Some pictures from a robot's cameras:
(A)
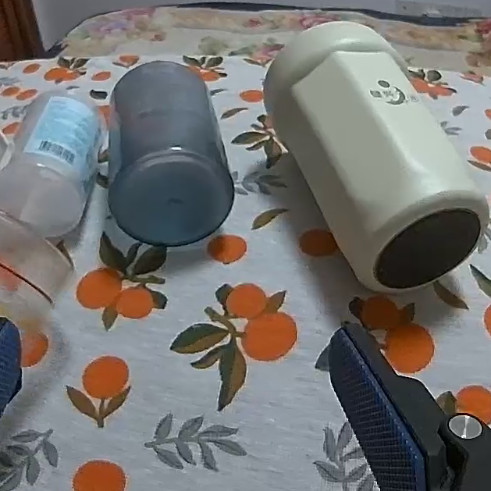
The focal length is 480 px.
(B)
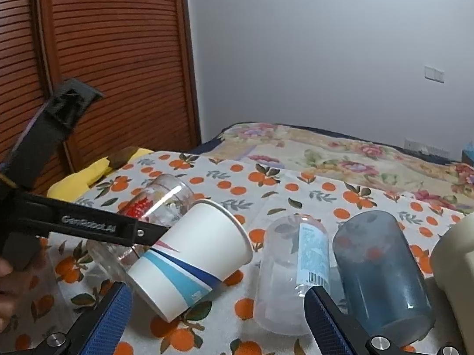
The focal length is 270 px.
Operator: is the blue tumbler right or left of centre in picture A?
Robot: left
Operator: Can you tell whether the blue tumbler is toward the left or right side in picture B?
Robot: right
